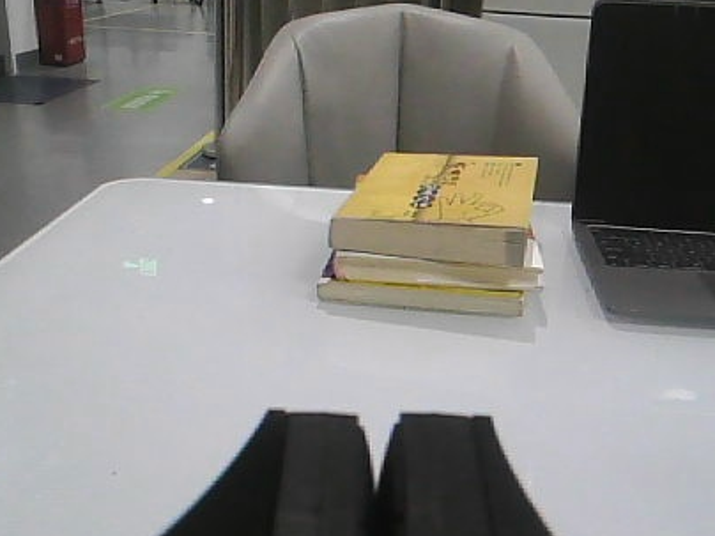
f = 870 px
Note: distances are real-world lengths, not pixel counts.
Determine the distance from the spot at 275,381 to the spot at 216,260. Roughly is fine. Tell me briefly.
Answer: About 8 inches.
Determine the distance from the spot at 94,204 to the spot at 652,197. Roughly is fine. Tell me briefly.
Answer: About 21 inches.
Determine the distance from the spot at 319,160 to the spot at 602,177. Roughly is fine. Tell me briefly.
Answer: About 18 inches.
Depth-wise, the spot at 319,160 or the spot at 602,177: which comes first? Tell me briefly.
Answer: the spot at 602,177
